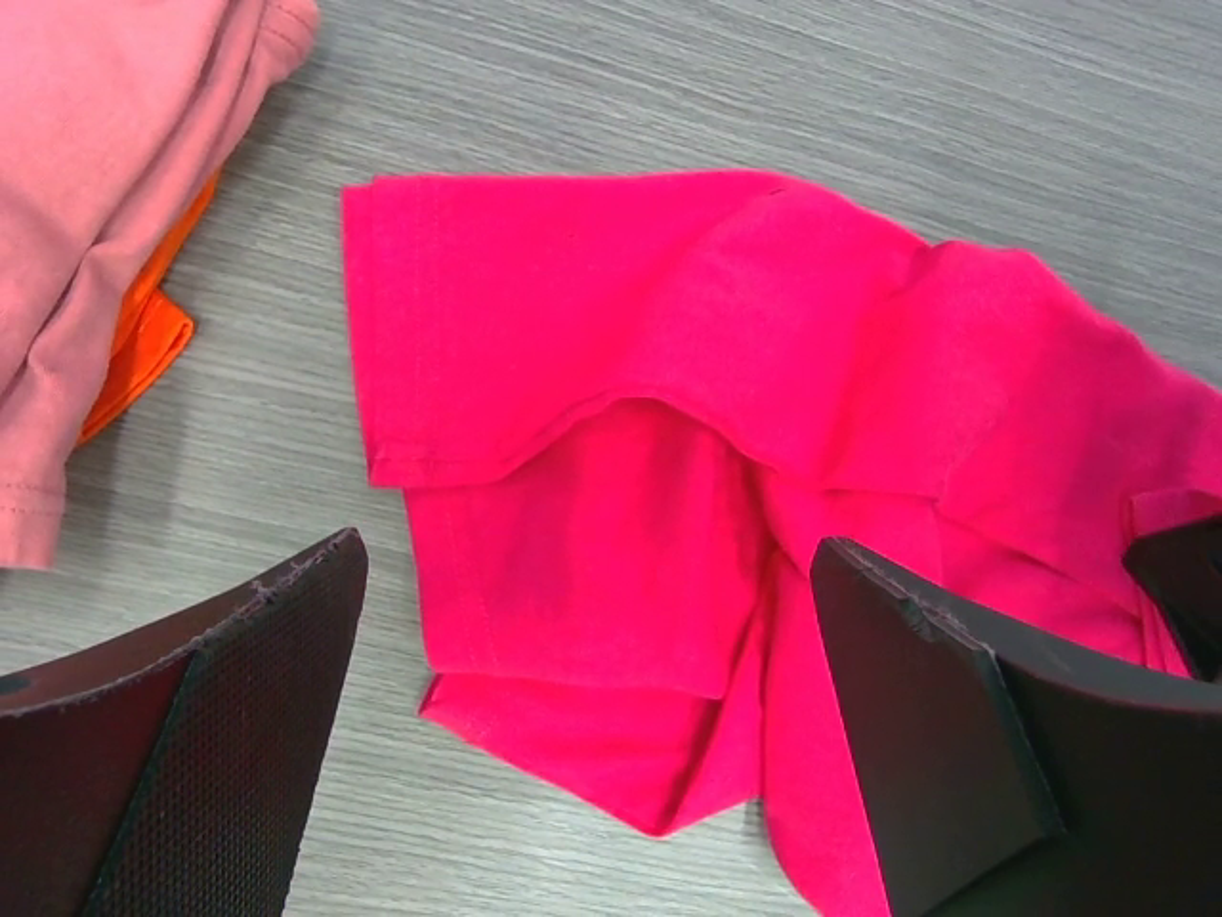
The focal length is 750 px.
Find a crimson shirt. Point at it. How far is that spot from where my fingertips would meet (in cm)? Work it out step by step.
Where the fingertips would meet: pixel (595, 554), depth ≈ 14.9 cm
Crimson shirt: pixel (764, 440), depth ≈ 23.7 cm
Forward = object depth - fingertip depth = 23.7 - 14.9 = 8.8 cm
Right of the fingertips ≈ 5.1 cm
Down from the fingertips ≈ -2.5 cm
Straight-line distance = √(forward² + right² + down²) = √(8.8² + 5.1² + (-2.5)²) = 10.5 cm
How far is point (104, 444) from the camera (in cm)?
24.0
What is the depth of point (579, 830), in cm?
25.0
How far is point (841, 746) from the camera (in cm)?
23.2
